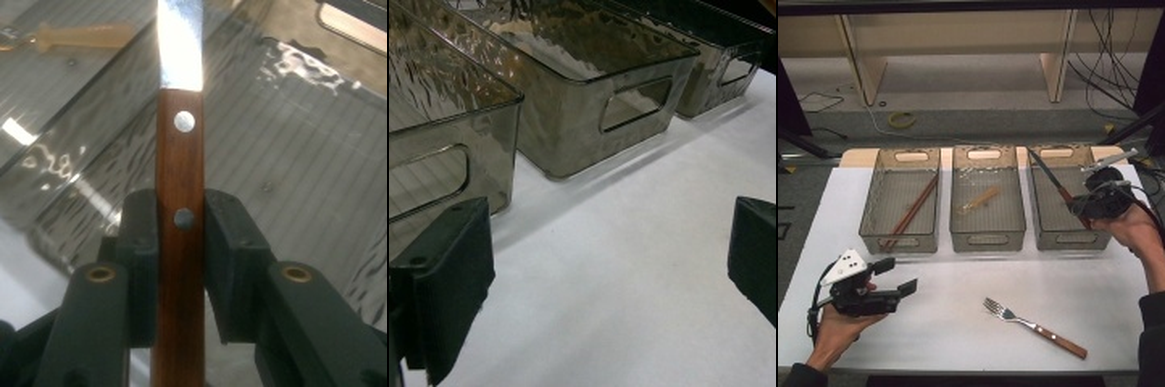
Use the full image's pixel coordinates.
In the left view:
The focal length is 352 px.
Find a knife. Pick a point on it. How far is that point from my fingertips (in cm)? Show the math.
Where the fingertips would meet: pixel (175, 214), depth: about 11.2 cm
Knife: pixel (179, 152), depth: about 8.6 cm
Forward = object depth - fingertip depth = 8.6 - 11.2 = -2.6 cm
Right of the fingertips: about -0.1 cm
Down from the fingertips: about -1.7 cm
Distance = sqrt(forward^2 + right^2 + down^2) = sqrt((-2.6)^2 + (-0.1)^2 + (-1.7)^2) = 3.1 cm
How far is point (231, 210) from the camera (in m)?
0.087
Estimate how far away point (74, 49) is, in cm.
29.2
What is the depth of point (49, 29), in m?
0.283
